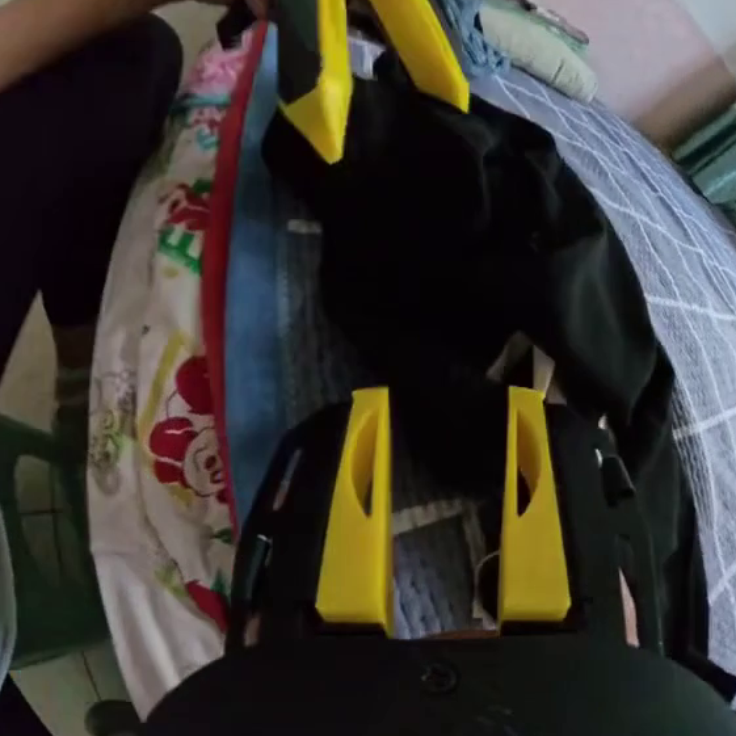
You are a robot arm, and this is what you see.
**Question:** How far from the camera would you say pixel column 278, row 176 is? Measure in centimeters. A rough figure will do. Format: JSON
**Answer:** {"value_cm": 25}

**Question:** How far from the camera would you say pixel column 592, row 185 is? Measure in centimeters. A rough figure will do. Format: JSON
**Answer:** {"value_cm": 48}

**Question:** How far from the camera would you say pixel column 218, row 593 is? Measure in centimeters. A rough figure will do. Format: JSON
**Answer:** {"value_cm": 15}

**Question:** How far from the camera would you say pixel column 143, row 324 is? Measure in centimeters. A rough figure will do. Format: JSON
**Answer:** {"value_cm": 20}

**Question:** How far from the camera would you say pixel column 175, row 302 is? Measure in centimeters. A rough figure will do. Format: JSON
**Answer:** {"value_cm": 20}

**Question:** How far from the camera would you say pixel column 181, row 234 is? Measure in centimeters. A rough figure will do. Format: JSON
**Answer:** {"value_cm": 22}

